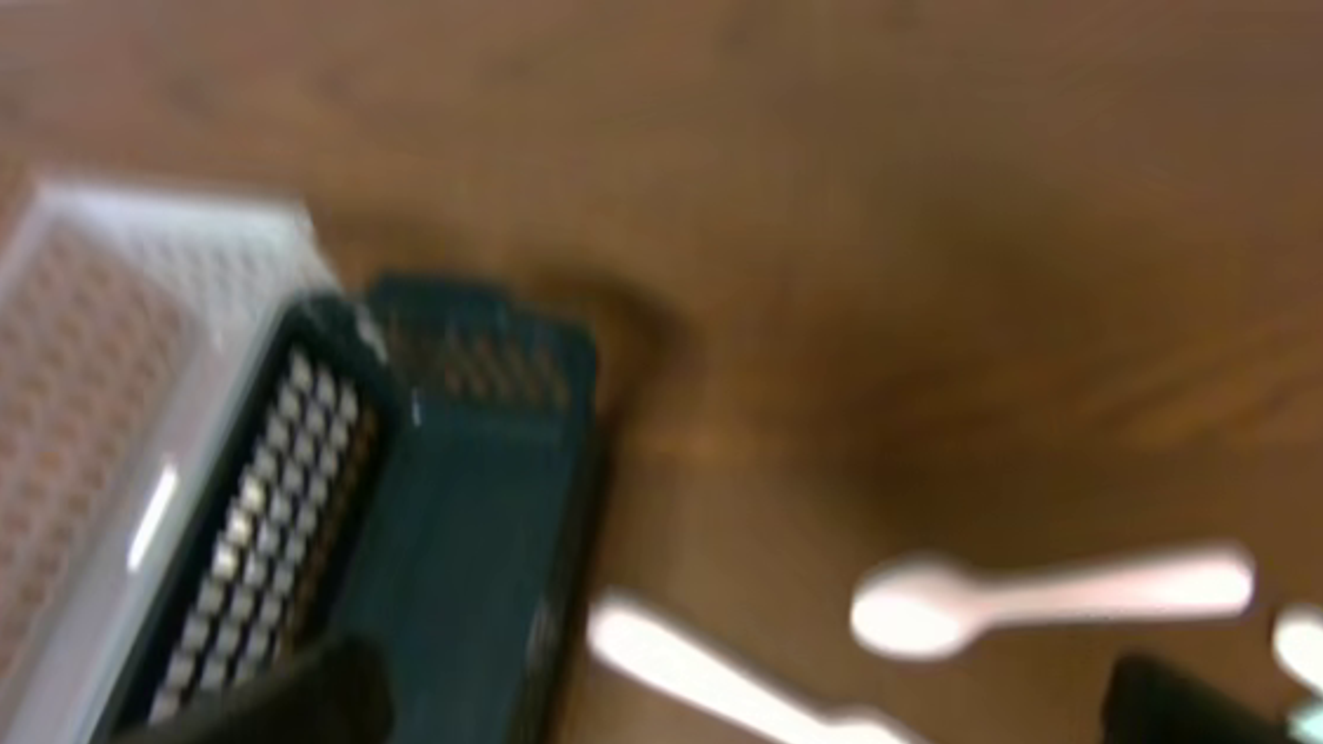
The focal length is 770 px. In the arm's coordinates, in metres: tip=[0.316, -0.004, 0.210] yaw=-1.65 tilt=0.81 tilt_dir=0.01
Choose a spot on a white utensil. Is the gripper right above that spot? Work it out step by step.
White utensil: pixel (926, 603)
Spot straight below the gripper: (788, 720)
Error right in the image ≈ 0.056 m
Error up in the image ≈ 0.044 m
Image right, in the arm's axes = (cos(yaw), sin(yaw)) = (cos(-1.65), sin(-1.65)) = (-0.079, -0.997)
Image up, in the arm's axes = (-sin(yaw), cos(yaw)) = (0.997, -0.079)
Move = error right × image right + error up × image up = 0.056 × (-0.079, -0.997) + 0.044 × (0.997, -0.079) = (0.039, -0.059) m
Target = tip + move = (0.316, -0.004) + (0.039, -0.059) = (0.355, -0.063) m
Length of the move = √(0.039² + (-0.059)²) = 0.071 m
Lined up (within 0.02 m)? 0.071 ≥ 0.02, so no
